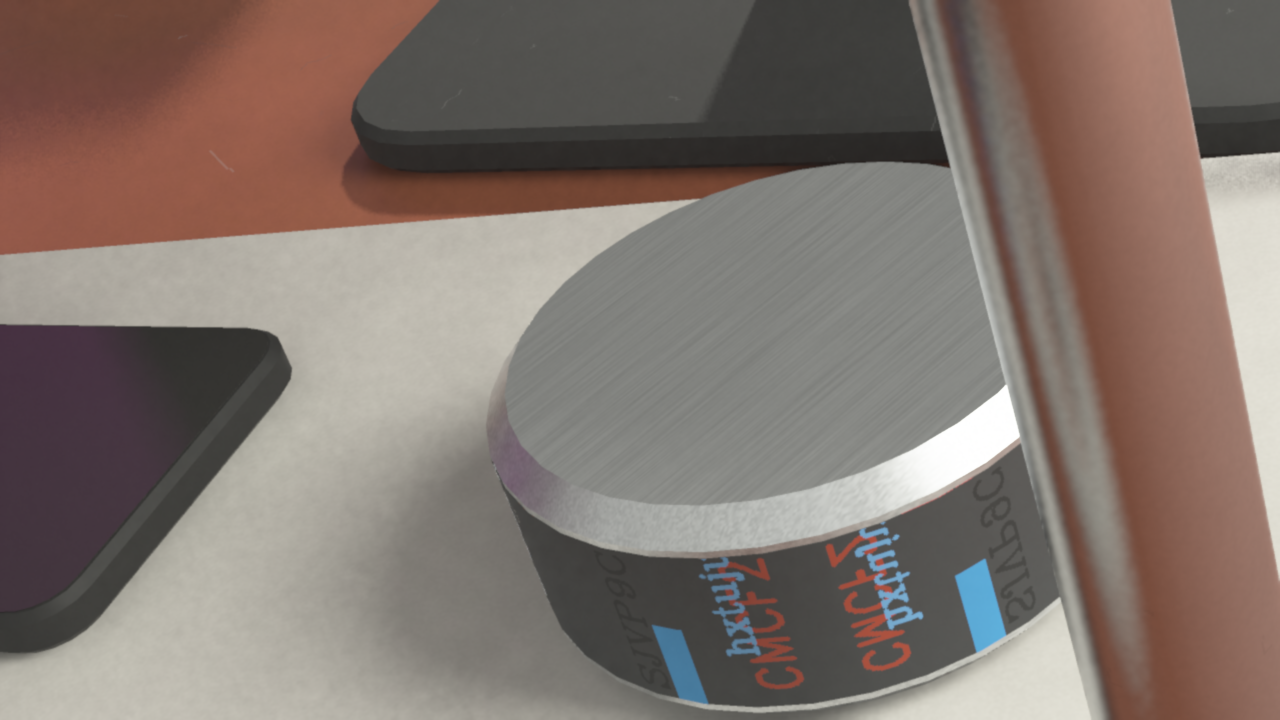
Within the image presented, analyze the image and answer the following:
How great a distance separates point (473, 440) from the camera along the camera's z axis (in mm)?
383

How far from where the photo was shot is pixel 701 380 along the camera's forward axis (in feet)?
1.031

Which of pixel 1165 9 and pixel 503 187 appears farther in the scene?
pixel 503 187

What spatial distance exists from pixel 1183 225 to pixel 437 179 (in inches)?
11.79

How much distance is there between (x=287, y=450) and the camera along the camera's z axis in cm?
39.7

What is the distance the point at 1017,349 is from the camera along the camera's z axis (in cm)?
20.5

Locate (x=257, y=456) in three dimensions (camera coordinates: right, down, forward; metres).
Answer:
(-0.063, 0.016, 0.398)

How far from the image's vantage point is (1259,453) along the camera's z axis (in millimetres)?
325

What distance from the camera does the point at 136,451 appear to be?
0.394 m

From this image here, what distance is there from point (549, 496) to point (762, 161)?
0.502 ft

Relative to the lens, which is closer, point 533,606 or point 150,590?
point 533,606

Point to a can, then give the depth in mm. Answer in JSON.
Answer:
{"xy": [776, 448], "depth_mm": 297}

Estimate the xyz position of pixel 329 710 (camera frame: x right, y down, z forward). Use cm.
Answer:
(-4.4, 4.9, 33.8)

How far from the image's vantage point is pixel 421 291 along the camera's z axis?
0.427m

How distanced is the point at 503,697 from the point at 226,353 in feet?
0.357

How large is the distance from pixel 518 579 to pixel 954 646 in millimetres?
76

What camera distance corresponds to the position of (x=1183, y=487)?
0.684 feet

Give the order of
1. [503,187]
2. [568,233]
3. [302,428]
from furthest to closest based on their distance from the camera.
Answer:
[503,187], [568,233], [302,428]
